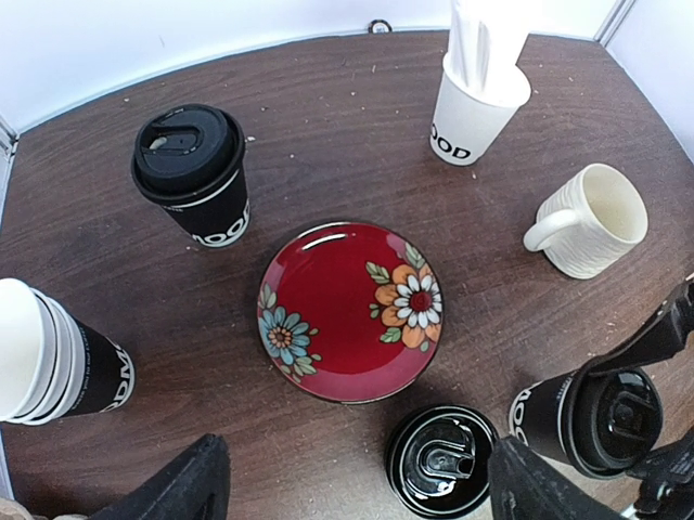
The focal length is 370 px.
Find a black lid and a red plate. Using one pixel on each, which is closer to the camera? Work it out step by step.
Black lid: at (187, 145), depth ≈ 22.8 cm
Red plate: at (350, 303), depth ≈ 31.3 cm
Compare the depths: 22.8 < 31.3
Closer to the camera: black lid
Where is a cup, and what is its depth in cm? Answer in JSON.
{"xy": [593, 221], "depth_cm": 27.8}
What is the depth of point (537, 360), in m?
0.314
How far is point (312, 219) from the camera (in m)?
0.347
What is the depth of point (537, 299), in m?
0.337
